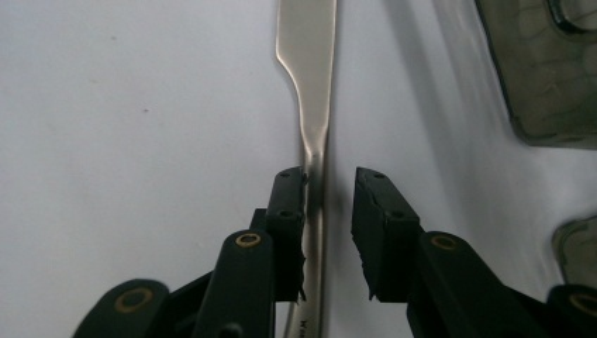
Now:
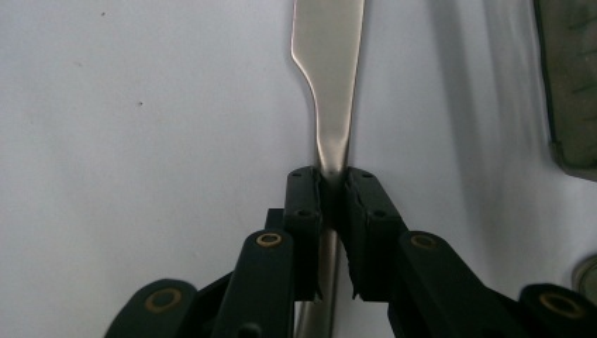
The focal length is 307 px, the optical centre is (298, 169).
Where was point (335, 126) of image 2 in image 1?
[316, 117]
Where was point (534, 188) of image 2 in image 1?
[503, 161]
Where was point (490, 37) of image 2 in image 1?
[443, 31]
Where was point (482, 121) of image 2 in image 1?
[446, 104]
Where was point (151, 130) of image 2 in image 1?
[155, 133]
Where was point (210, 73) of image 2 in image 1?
[204, 80]
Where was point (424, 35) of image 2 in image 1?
[385, 34]
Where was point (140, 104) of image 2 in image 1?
[145, 111]
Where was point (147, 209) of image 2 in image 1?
[153, 204]
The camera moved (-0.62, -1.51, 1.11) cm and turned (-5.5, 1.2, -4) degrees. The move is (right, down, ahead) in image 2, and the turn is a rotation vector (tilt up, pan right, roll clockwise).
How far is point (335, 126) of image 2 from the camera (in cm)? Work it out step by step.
In image 1: (316, 117)
Lens distortion: small
With the camera's turn undone = (316, 117) rotated by (5.5, -1.2, 4) degrees = (315, 87)
Shift in y = 87 - 126 = -39 px
Pixels from centre = 87 - 169 = -82 px
Depth = (focal length * move down - pixels from centre * move ahead) / shift = (307 * (-1.51) - (-82) * 1.11) / (-39) = (-463.57 - (-91.02)) / (-39) = -372.55 / (-39) = 9.6 cm
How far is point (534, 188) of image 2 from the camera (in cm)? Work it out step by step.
In image 1: (503, 161)
Lens distortion: small
With the camera's turn undone = (503, 161) rotated by (5.5, -1.2, 4) degrees = (496, 146)
Shift in y = 146 - 188 = -42 px
Pixels from centre = 146 - 169 = -23 px
Depth = (focal length * move down - pixels from centre * move ahead) / shift = (307 * (-1.51) - (-23) * 1.11) / (-42) = (-463.57 - (-25.53)) / (-42) = -438.04 / (-42) = 10.4 cm
